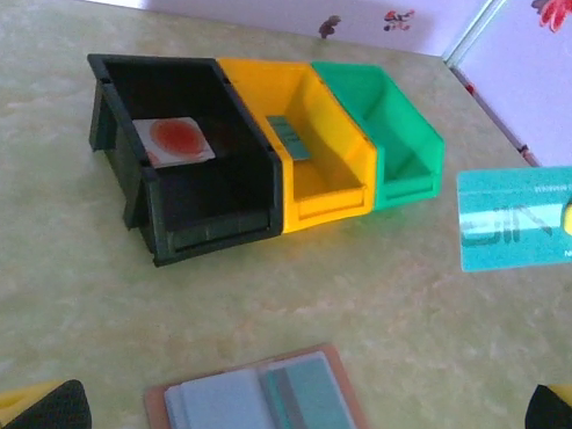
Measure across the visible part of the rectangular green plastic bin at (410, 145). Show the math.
Physical span ≈ 18.3 cm
Edges: (361, 64), (419, 199)
Apparent span = √((419 − 361)² + (199 − 64)²) = 147 px
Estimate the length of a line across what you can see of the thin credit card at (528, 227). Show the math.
Physical span ≈ 5.4 cm
Edges: (525, 168), (530, 265)
Apparent span = √((530 − 525)² + (265 − 168)²) = 97 px
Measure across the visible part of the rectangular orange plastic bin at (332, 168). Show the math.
Physical span ≈ 18.3 cm
Edges: (281, 63), (340, 219)
Apparent span = √((340 − 281)² + (219 − 63)²) = 167 px
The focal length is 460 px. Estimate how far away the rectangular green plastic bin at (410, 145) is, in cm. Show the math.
Distance = focal length × physical span / apparent span = 460 × 18.3 / 147 = 57.3 cm
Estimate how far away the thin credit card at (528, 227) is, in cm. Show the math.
Distance = focal length × physical span / apparent span = 460 × 5.4 / 97 = 25.6 cm
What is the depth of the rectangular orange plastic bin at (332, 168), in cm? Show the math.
Distance = focal length × physical span / apparent span = 460 × 18.3 / 167 = 50.4 cm
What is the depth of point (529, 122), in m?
0.83
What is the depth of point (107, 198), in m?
0.39
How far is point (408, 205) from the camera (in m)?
0.57
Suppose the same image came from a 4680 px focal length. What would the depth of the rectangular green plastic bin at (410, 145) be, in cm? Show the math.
Distance = focal length × physical span / apparent span = 4680 × 18.3 / 147 = 582.6 cm
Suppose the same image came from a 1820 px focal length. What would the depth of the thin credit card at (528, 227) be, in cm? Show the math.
Distance = focal length × physical span / apparent span = 1820 × 5.4 / 97 = 101.3 cm
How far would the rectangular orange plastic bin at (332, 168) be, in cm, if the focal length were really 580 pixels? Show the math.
Distance = focal length × physical span / apparent span = 580 × 18.3 / 167 = 63.6 cm
